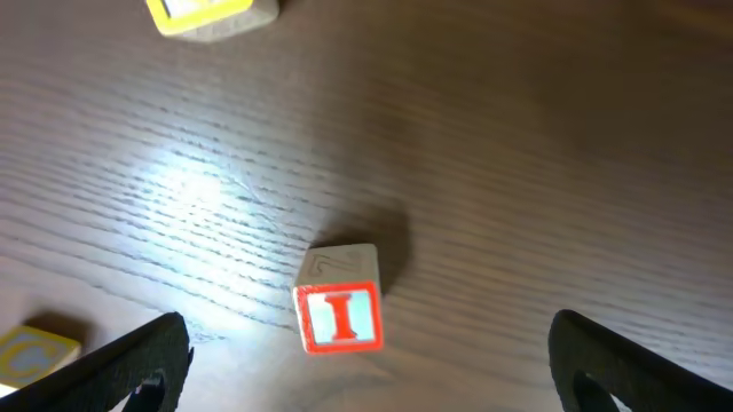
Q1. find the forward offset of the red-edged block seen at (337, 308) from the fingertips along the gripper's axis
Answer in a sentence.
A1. The gripper's remaining advance to be level with the red-edged block seen at (337, 308) is 3.4 centimetres.

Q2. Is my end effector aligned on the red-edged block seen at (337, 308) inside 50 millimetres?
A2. yes

